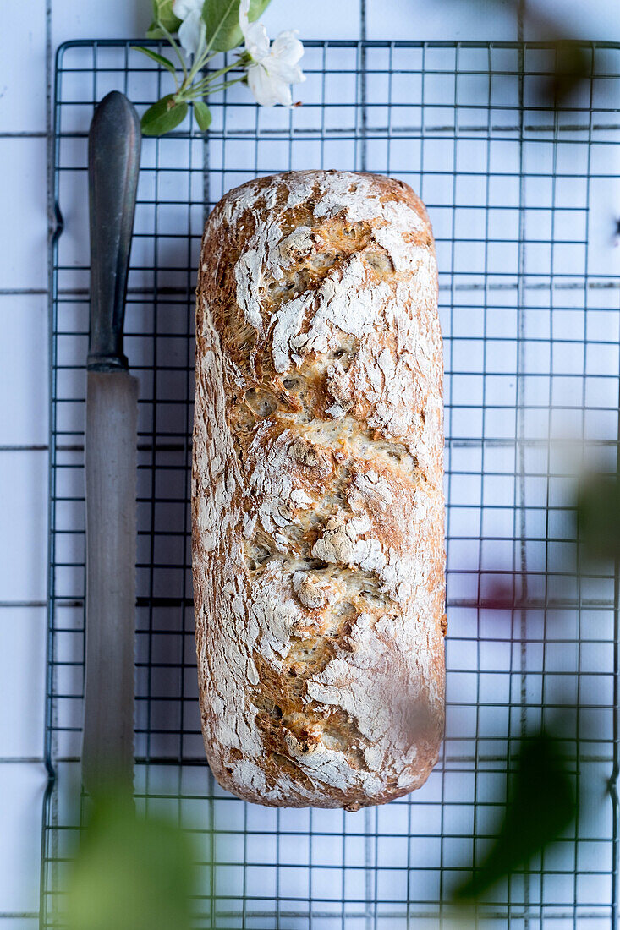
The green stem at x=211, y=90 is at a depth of 51 centimeters.
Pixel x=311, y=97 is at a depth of 53 centimeters.
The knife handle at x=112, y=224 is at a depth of 49 centimeters.
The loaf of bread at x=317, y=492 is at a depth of 43 centimeters.
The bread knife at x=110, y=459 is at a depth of 49 centimeters.
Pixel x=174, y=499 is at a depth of 53 centimeters.
